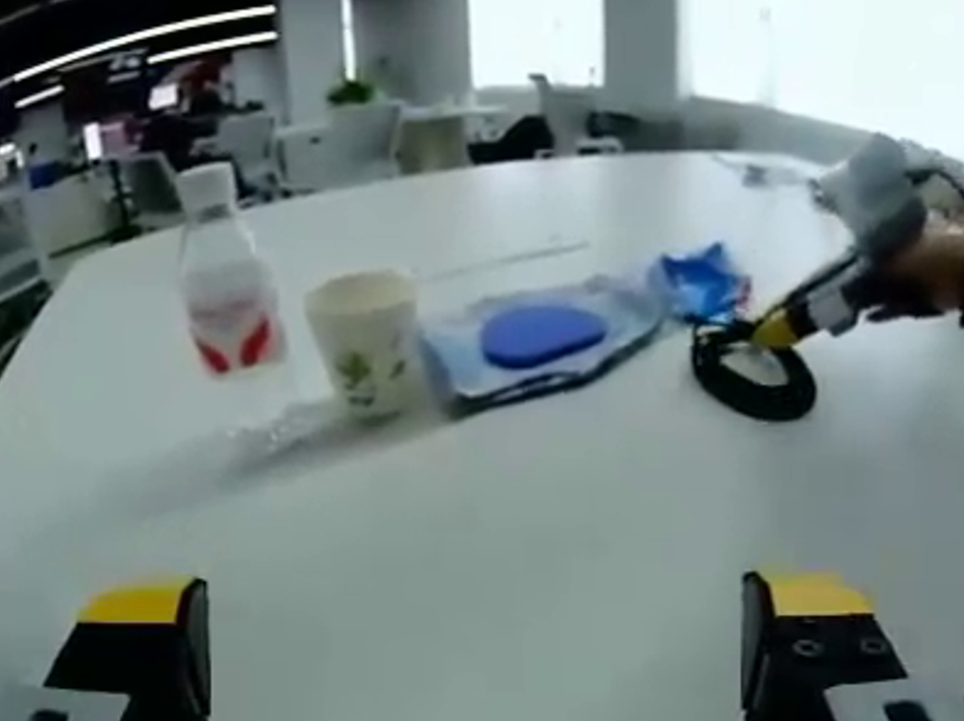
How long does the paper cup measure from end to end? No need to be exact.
approx. 4 inches
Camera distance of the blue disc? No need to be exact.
approx. 16 inches
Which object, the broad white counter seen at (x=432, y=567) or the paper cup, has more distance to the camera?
the paper cup
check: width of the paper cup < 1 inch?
no
